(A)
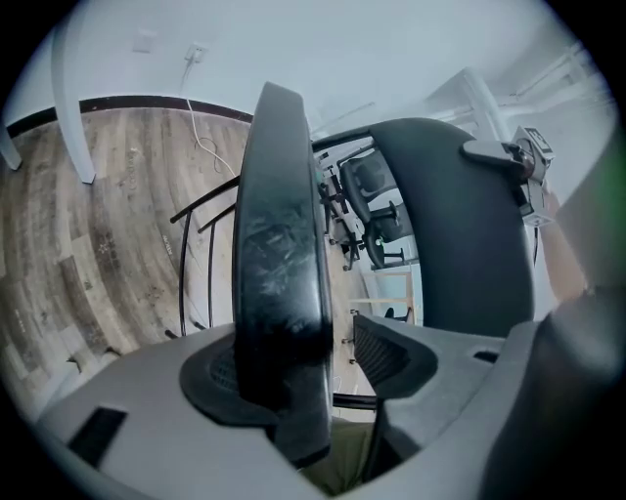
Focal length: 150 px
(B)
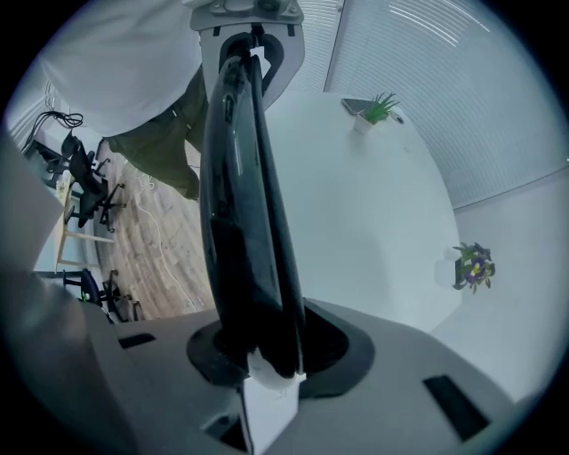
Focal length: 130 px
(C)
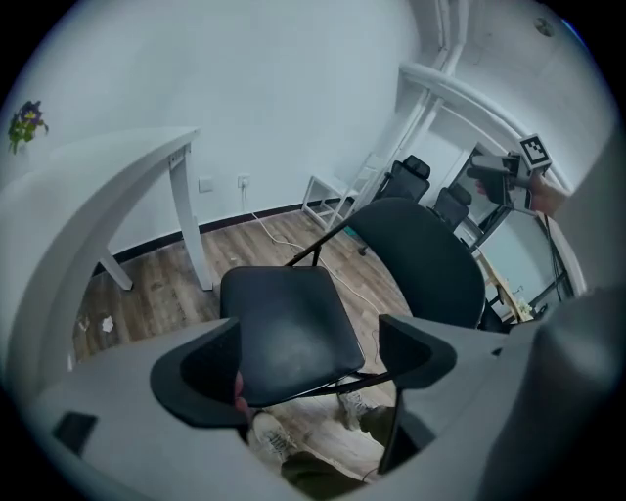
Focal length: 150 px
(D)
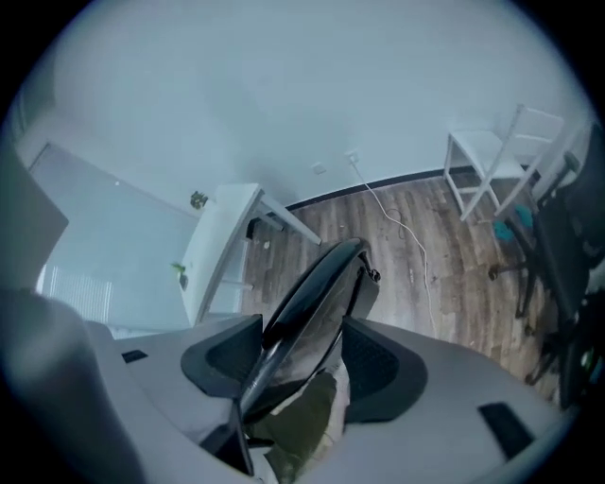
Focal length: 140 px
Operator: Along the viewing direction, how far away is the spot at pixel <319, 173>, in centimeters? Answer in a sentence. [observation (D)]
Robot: From where the picture was taken, the spot at pixel <319, 173> is about 103.5 cm away.
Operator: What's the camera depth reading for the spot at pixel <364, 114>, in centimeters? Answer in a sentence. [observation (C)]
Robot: The camera is separated from the spot at pixel <364, 114> by 118.2 cm.
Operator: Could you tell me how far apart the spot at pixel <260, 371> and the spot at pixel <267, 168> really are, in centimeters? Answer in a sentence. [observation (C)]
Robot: The actual distance between the spot at pixel <260, 371> and the spot at pixel <267, 168> is close to 113.8 cm.
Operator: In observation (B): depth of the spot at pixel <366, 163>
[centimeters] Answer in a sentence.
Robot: The distance between the lens and the spot at pixel <366, 163> is 24.7 cm.
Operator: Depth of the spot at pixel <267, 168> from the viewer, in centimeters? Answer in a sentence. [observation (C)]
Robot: Relative to the camera, the spot at pixel <267, 168> sits at a depth of 98.0 cm.
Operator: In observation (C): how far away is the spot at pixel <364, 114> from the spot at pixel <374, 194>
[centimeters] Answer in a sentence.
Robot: Measured in 3D, the distance from the spot at pixel <374, 194> to the spot at pixel <364, 114> is 107.5 cm.
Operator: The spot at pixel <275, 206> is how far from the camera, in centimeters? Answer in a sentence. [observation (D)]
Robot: The distance from the camera to the spot at pixel <275, 206> is 75.8 cm.
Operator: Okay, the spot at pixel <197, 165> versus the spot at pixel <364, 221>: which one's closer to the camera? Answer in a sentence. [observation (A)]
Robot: Out of the spot at pixel <197, 165> and the spot at pixel <364, 221>, closest to the camera is the spot at pixel <197, 165>.
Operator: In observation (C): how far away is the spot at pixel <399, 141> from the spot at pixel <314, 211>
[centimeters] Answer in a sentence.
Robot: The real-world distance between the spot at pixel <314, 211> and the spot at pixel <399, 141> is approximately 143.8 cm.
